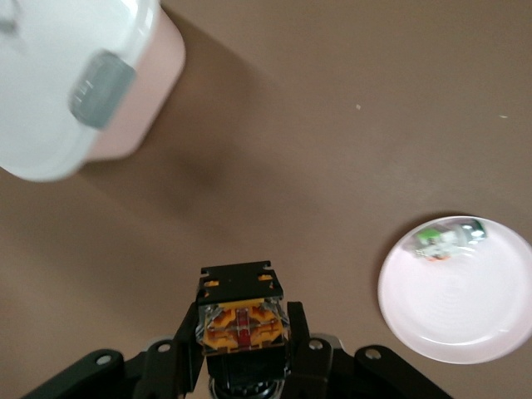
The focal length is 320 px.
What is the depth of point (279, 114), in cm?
41.1
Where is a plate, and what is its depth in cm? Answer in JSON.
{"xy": [459, 309], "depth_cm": 40.1}
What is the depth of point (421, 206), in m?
0.398
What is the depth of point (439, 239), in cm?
36.4
